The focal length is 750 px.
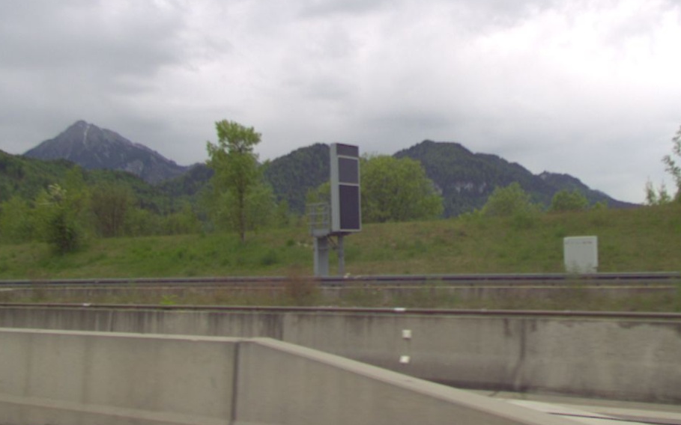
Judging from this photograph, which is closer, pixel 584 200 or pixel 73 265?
pixel 584 200

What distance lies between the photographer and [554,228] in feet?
115

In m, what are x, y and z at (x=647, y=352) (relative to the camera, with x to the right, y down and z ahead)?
(3.24, 1.44, 7.64)

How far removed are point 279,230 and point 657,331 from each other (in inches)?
1454

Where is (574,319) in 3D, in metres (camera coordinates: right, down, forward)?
(2.59, 1.15, 8.08)

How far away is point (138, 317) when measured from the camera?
11.9 metres

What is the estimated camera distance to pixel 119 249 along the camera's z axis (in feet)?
155

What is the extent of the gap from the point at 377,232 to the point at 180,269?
1052 centimetres

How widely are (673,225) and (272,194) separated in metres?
24.8

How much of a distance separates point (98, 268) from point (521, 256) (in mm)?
25001

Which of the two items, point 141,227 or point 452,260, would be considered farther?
point 141,227

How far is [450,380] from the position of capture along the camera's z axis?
867 cm

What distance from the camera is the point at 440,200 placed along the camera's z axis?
49.7 meters

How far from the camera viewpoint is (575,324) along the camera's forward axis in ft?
26.5

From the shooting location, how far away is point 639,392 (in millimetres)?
7459

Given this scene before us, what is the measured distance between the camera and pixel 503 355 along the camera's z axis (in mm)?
8475

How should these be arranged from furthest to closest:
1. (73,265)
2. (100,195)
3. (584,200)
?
(100,195) > (73,265) > (584,200)

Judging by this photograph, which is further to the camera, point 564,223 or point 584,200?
point 584,200

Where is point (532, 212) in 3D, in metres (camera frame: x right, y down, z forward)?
(11.47, 0.05, 44.11)

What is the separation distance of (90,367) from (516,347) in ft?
15.0

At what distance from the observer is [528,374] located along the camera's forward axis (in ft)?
27.0

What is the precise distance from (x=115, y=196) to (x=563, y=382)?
4882 centimetres

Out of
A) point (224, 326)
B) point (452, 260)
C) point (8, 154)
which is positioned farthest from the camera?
point (452, 260)
